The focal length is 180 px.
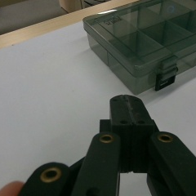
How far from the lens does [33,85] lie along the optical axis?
24.3 centimetres

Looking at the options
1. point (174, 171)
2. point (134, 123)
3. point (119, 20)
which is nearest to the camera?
point (174, 171)

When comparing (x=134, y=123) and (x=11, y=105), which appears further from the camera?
(x=11, y=105)

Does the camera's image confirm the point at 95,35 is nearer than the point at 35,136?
No

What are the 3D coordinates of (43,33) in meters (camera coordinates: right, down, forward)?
(-0.112, -0.136, 0.378)

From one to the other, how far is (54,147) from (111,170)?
0.135 m

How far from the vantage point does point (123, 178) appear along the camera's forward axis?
0.151m

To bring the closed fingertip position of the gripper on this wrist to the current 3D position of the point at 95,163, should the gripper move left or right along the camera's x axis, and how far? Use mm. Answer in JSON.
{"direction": "left", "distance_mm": 18}

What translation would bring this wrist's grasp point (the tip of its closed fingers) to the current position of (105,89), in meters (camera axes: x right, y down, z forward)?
(-0.007, -0.019, 0.113)

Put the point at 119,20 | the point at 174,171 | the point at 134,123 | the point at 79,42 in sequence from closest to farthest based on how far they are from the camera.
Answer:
the point at 174,171, the point at 134,123, the point at 119,20, the point at 79,42

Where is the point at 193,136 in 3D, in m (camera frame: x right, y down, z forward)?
(0.096, 0.038, 0.171)

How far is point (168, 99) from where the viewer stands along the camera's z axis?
20.4 centimetres

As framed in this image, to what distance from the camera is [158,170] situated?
0.068m

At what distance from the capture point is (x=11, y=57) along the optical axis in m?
0.292

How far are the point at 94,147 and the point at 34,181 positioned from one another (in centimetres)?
2.2

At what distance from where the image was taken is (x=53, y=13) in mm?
2037

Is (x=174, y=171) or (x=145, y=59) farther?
(x=145, y=59)

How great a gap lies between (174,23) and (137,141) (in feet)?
0.786

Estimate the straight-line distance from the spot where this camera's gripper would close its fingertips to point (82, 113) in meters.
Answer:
0.098

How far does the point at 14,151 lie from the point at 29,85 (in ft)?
0.309

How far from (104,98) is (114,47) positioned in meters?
0.061

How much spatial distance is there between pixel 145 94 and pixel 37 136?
13.0 centimetres

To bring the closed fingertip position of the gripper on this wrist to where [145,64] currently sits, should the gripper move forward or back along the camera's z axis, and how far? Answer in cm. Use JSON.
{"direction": "forward", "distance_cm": 6.6}

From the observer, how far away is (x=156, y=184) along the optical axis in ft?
0.224

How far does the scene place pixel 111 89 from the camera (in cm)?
22.5

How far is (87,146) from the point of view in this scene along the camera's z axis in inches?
6.92

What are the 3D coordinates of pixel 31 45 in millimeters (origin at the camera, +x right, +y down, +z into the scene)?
(-113, -90, 310)
